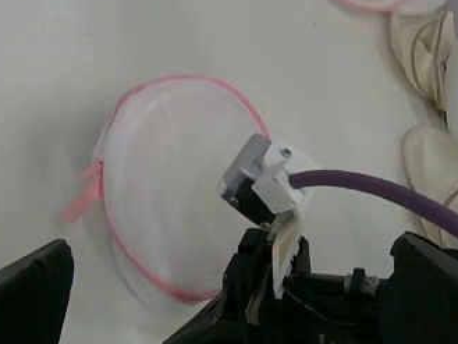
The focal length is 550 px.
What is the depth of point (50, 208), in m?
0.414
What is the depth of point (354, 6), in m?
0.738
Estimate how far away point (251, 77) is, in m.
0.598
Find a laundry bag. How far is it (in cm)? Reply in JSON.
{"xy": [176, 130], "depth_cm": 39.4}
